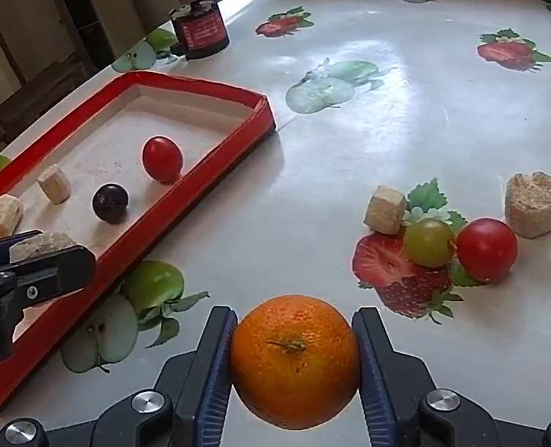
Query: the point at (142,193) further than 50 cm from cam
Answer yes or no.
Result: no
Query: What is the distance between the camera and the point at (437,136)?
Result: 28.6 cm
Query: The point at (472,118) and the point at (171,309): which is further from the camera?
Result: the point at (472,118)
Query: distance the point at (288,238) and the point at (161,224)
Result: 8.2 cm
Query: Distance, the point at (171,309) to the point at (472,118)?
Result: 24.6 cm
Query: What is the depth value of the point at (148,307)?
Result: 24.8 cm
